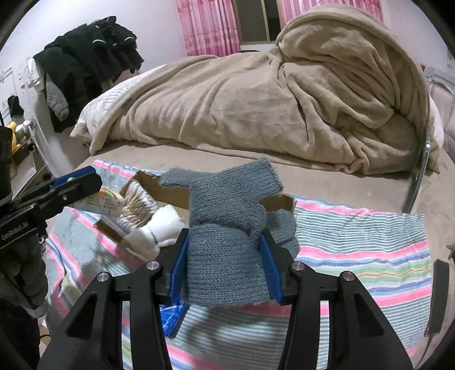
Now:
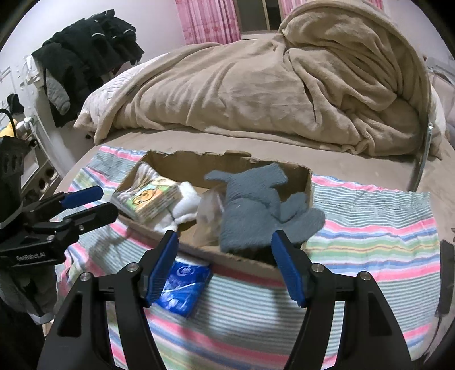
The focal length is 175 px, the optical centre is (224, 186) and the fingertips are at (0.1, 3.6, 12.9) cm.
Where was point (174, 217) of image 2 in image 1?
[157, 241]
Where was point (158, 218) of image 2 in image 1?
[143, 239]
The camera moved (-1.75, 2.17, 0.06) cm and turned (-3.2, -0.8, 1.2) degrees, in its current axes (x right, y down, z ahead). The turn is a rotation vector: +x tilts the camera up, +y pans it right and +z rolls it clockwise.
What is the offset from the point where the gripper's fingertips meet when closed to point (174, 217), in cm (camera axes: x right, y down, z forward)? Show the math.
In image 1: (157, 241)
Lens distortion: too large to triangulate
Depth ≈ 22.1 cm
Right of the camera ≈ -6.7 cm
Down from the camera ≈ 4.1 cm
From the fingertips = (right, down, depth) − fingertips = (-6.7, 4.1, 22.1) − (0.1, 3.6, 12.9) = (-6.8, 0.5, 9.2) cm
Between the fingers? no
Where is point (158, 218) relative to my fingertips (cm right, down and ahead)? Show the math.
In image 1: (143, 239)
Lens distortion: too large to triangulate
Depth ≈ 20.5 cm
Right of the camera ≈ -8.2 cm
Down from the camera ≈ 3.9 cm
From the fingertips = (right, down, depth) − fingertips = (-8.2, 3.9, 20.5) − (0.1, 3.6, 12.9) = (-8.3, 0.3, 7.6) cm
Between the fingers? no
